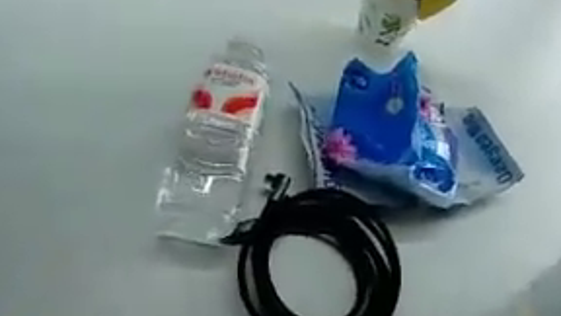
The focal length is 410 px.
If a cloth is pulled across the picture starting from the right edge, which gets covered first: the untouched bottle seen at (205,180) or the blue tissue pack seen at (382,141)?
the blue tissue pack
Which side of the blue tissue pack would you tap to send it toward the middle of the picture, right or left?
right
